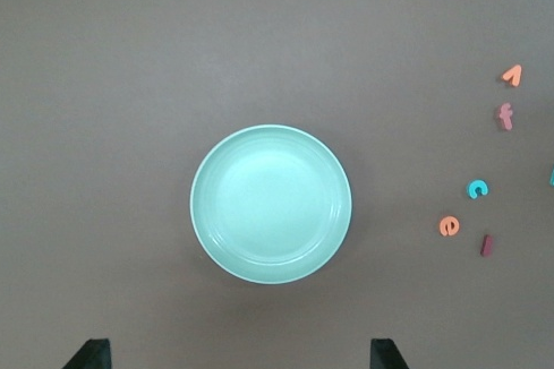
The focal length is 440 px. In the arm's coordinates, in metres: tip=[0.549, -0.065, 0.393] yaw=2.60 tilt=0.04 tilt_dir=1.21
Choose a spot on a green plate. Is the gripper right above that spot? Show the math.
Green plate: pixel (272, 203)
Spot straight below the gripper: (259, 192)
Offset right in the picture ≈ 0.016 m
Offset up in the picture ≈ -0.014 m
Picture right, in the arm's axes = (cos(yaw), sin(yaw)) = (cos(2.60), sin(2.60)) = (-0.857, 0.516)
Picture up, in the arm's axes = (-sin(yaw), cos(yaw)) = (-0.516, -0.857)
Move = offset right · picture right + offset up · picture up = 0.016 · (-0.857, 0.516) + (-0.014) · (-0.516, -0.857) = (-0.006, 0.020) m
Target = tip + move = (0.549, -0.065) + (-0.006, 0.020) = (0.543, -0.045) m
Length of the move = √((-0.006)² + 0.020²) = 0.021 m
Lined up (within 0.02 m)? 0.021 ≥ 0.02, so no
